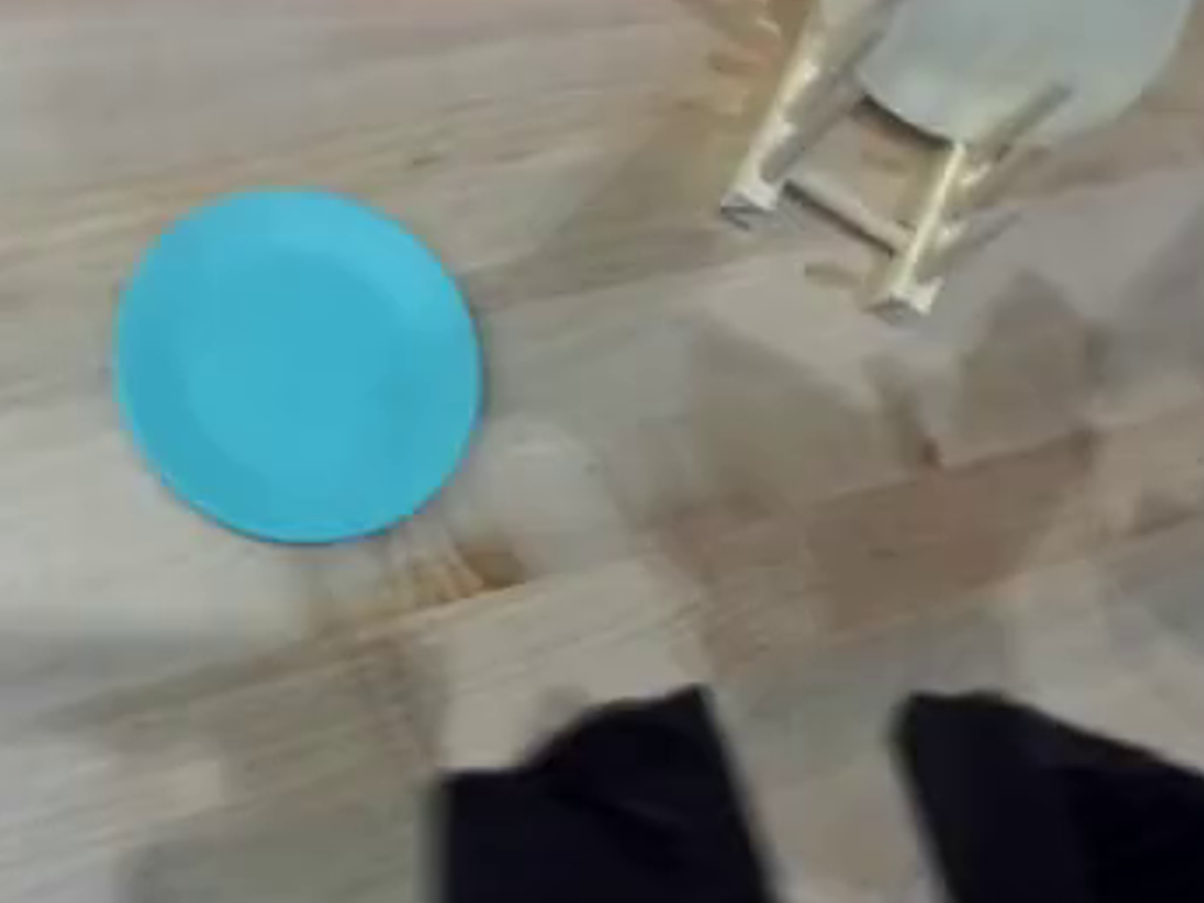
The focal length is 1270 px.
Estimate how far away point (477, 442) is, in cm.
42.2
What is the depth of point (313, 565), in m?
0.403
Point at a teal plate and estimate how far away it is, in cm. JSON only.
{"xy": [295, 337], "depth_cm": 40.6}
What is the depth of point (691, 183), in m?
0.454
